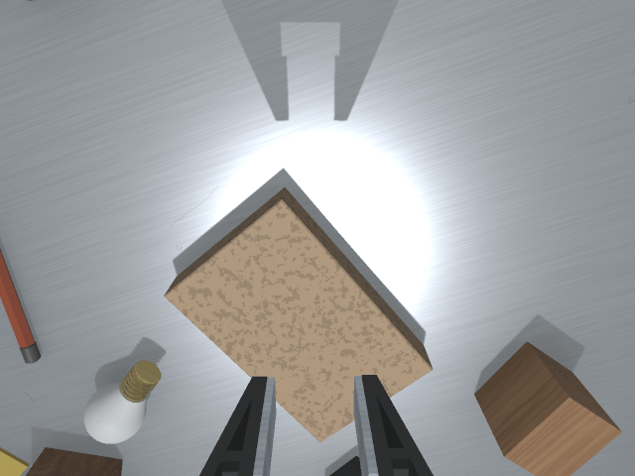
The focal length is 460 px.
- viewer distance to the spot at pixel [615, 100]: 22.8 centimetres
- the box located at [298, 315]–the block located at [544, 415] distance: 13.7 centimetres
- distance the pencil located at [17, 315] to the bulb located at [121, 405]: 7.8 centimetres
- camera range to the block located at [544, 415]: 23.8 centimetres
- viewer distance to the pencil located at [17, 315]: 26.1 centimetres
- farther object (the spot at pixel [485, 46] | the spot at pixel [96, 271]): the spot at pixel [96, 271]
